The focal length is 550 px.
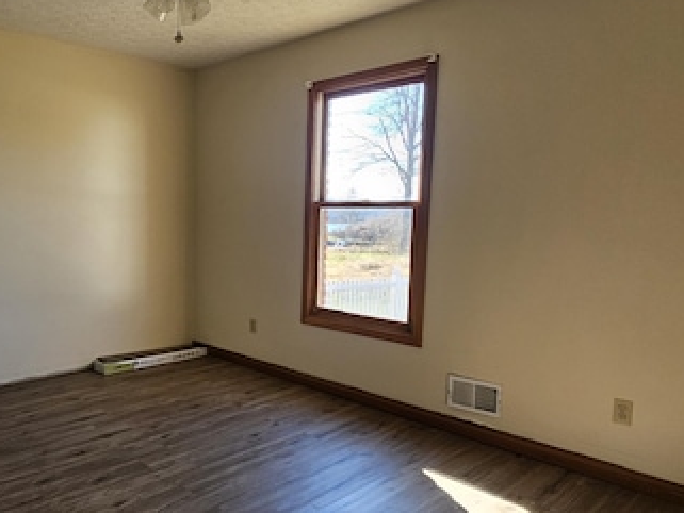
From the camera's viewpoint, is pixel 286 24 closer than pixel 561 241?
No

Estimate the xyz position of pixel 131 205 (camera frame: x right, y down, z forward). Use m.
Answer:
(-1.73, -0.42, 4.21)

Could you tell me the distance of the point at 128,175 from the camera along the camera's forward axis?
13.7ft

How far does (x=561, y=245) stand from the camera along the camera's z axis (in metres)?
3.07

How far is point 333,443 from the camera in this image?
3071mm

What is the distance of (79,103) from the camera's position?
3781 mm

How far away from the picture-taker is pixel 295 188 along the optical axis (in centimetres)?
406

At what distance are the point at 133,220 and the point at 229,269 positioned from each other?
89 cm

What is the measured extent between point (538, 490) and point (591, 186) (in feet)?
4.75

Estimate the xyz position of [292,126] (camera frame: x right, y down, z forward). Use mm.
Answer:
(-403, -935, 4047)

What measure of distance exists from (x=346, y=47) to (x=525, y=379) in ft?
7.50

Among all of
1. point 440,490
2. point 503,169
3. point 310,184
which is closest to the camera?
point 440,490

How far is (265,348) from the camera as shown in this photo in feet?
14.1

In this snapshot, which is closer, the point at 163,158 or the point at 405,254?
the point at 405,254

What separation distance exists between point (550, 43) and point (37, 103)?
10.2 feet

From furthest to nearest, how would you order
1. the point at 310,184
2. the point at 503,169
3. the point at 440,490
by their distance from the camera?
the point at 310,184 > the point at 503,169 > the point at 440,490

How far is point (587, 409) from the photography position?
3.02 meters

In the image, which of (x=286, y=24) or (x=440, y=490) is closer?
(x=440, y=490)

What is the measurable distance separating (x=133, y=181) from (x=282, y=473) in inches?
106

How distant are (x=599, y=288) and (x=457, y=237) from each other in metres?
0.73

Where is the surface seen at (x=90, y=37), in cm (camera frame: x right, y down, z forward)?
(-176, -153, 357)

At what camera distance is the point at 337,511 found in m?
2.36

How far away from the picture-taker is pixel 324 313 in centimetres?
400
